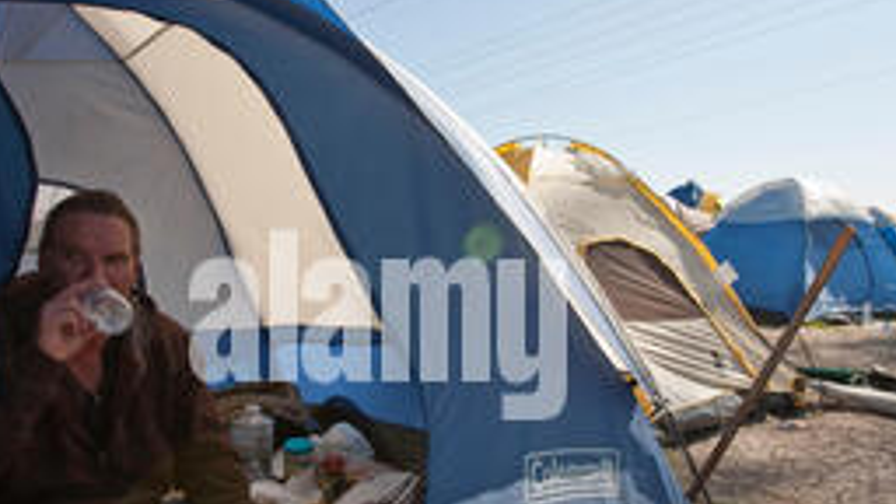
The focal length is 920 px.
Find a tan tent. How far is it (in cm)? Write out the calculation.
Position in the image: (649, 278)
Endpoints: (540, 138), (736, 404)
Apparent span = sqrt((736 - 540)^2 + (404 - 138)^2) = 330 px
True span ≈ 152.7 cm
Depth = focal length * true span / apparent span = 920 * 152.7 / 330 = 425.7 cm
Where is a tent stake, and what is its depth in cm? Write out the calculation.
Position in the image: (771, 362)
Endpoints: (691, 498), (852, 225)
Apparent span = sqrt((852 - 691)^2 + (498 - 225)^2) = 317 px
True span ≈ 85.3 cm
Depth = focal length * true span / apparent span = 920 * 85.3 / 317 = 247.6 cm
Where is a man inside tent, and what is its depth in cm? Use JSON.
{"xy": [106, 428], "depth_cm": 213.5}
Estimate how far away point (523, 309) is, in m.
2.232
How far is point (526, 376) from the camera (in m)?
2.216
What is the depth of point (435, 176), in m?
2.266
